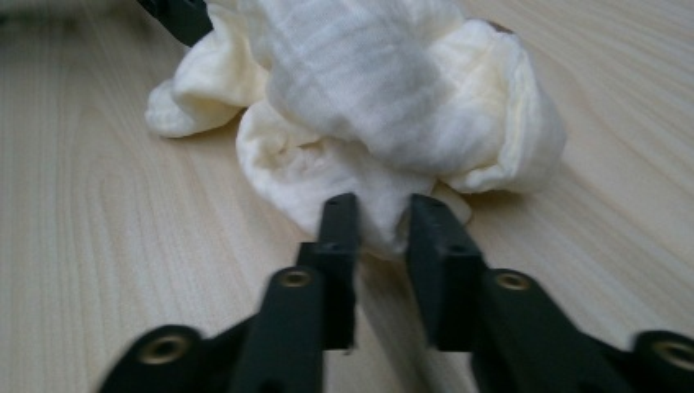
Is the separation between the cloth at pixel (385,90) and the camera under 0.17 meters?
Yes.
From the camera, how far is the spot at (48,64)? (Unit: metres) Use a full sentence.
From where the picture was taken, the spot at (48,64) is about 0.207 meters away.
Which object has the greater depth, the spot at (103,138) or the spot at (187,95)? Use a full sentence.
Depth comparison of the spot at (103,138) and the spot at (187,95): the farther is the spot at (103,138).
